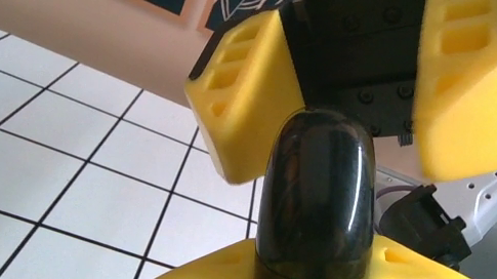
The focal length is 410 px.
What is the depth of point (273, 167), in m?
0.072
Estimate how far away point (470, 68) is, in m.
0.086
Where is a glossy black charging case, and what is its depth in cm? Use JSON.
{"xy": [315, 226], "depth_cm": 6.4}
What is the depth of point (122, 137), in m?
0.515
